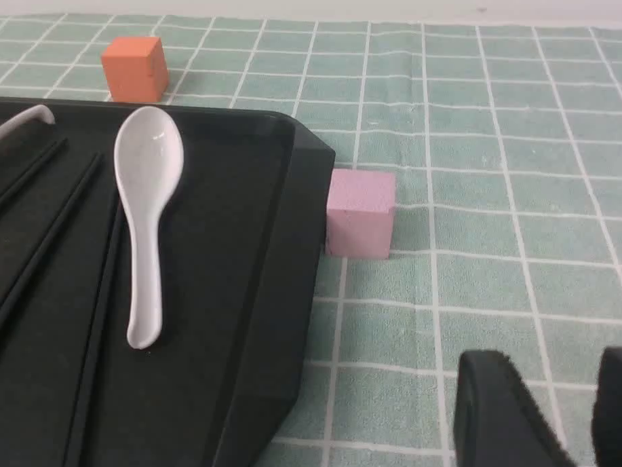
Along the optical axis, what's the offset from the surface at 352,315 to the surface at 243,158?
(A) 38 cm (B) 11 cm (C) 20 cm
B
I wonder if the surface at 418,391 is further away from the camera than the surface at 356,98.
(A) No (B) Yes
A
Camera distance of the surface at 574,186?
(A) 40 cm (B) 84 cm
A
Camera-to-surface at 308,302 range?
(A) 14 cm (B) 61 cm (C) 29 cm (D) 7 cm
C
Camera distance of the surface at 456,148?
(A) 26 cm (B) 44 cm
B
Kindly provide the distance between the surface at 456,148 and the surface at 574,186.
(A) 40 cm (B) 18 cm (C) 4 cm (D) 8 cm
D
I'd like to know the distance between the surface at 243,158 and the surface at 418,391.
(A) 6 cm (B) 11 cm (C) 22 cm (D) 3 cm
C
